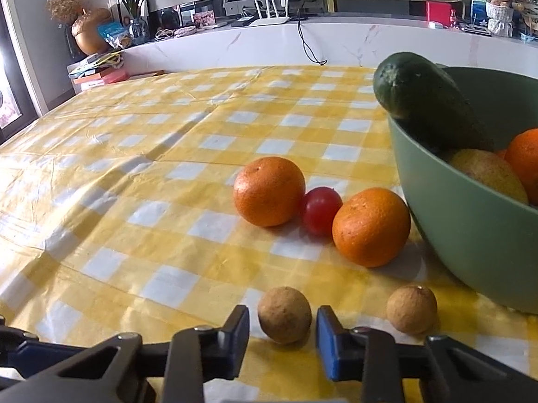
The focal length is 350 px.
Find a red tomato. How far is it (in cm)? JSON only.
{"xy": [321, 202], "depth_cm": 20.3}
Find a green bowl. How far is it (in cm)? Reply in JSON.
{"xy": [529, 261], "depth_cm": 10.9}
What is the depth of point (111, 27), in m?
1.828
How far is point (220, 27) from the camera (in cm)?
164.5
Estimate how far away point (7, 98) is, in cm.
186.4
